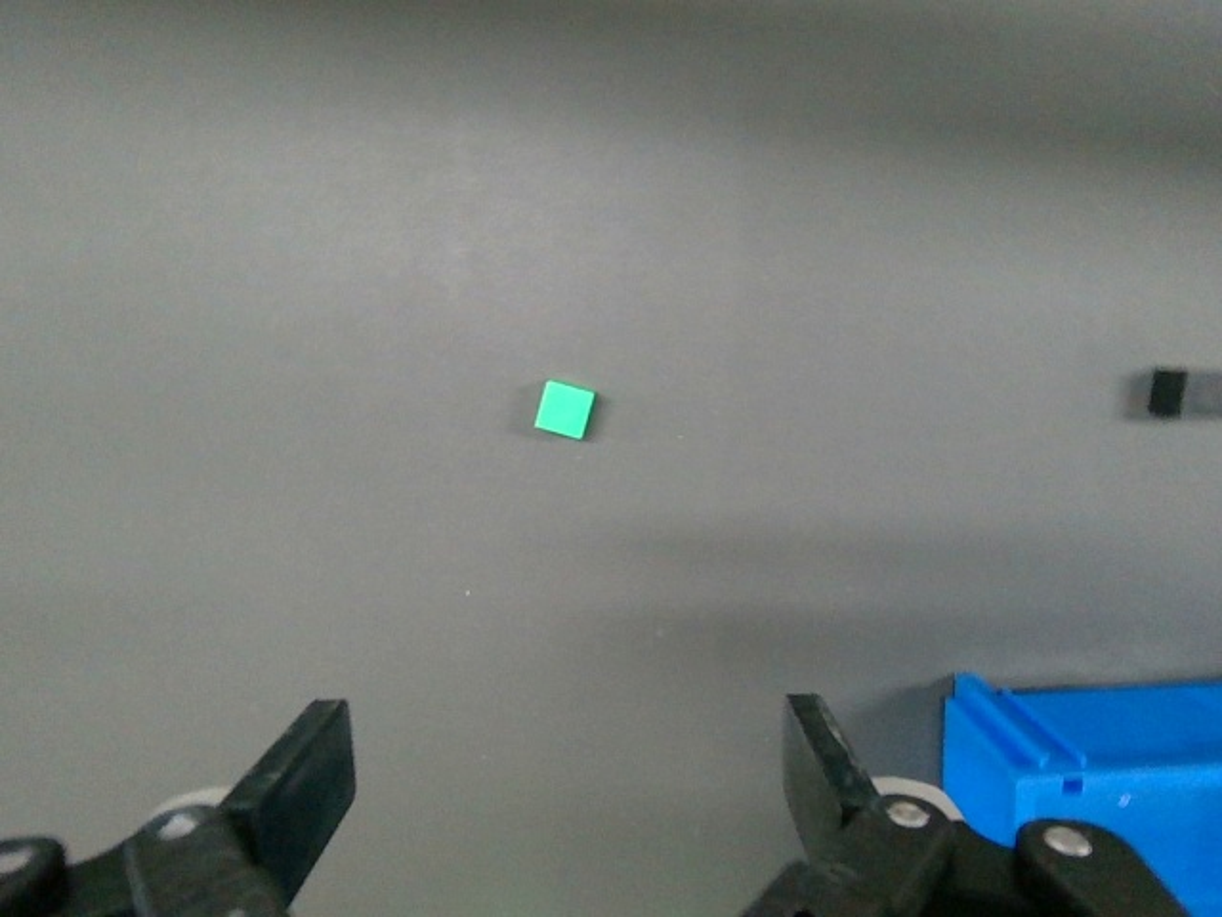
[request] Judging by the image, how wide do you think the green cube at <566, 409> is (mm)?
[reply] That'd be about 42 millimeters.
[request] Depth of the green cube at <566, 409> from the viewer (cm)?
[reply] The depth is 56.5 centimeters.
